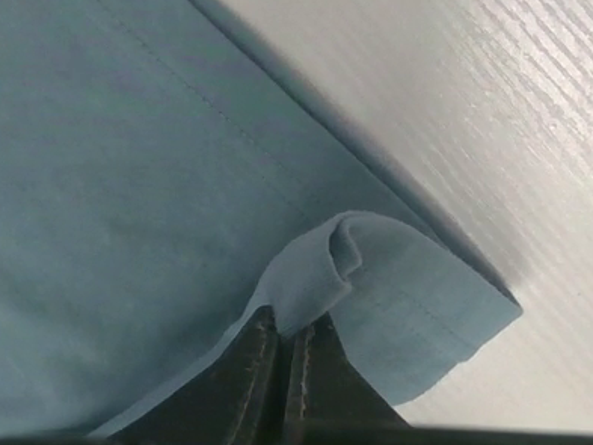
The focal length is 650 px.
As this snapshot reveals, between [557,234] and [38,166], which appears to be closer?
[557,234]

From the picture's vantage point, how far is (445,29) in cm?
16.5

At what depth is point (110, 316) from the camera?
0.216 m

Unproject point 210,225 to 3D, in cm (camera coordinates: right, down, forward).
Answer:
(-2.6, 0.1, 19.7)

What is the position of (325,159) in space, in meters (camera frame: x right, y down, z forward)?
(0.008, -0.018, 0.183)

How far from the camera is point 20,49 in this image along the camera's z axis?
0.614ft

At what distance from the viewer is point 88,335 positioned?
220 millimetres

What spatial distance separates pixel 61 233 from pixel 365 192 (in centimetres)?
9.8

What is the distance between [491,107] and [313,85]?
1.87 inches

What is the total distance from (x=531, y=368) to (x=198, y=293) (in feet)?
0.349

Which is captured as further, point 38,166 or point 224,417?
point 38,166

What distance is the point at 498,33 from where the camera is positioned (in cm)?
16.3

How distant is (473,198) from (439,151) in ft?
0.054

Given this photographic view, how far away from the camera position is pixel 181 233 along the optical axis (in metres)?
0.199

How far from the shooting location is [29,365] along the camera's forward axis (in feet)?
0.756

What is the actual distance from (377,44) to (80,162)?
9.5 cm

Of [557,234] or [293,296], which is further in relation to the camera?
[557,234]

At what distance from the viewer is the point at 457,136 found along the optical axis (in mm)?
174

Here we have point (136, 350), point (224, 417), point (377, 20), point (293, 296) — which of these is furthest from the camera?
point (136, 350)

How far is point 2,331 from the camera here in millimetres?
227

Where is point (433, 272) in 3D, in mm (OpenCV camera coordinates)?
(39, 14, 183)

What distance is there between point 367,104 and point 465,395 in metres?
0.097

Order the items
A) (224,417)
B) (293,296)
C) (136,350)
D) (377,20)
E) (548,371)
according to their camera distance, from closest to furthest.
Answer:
(224,417) < (293,296) < (377,20) < (548,371) < (136,350)
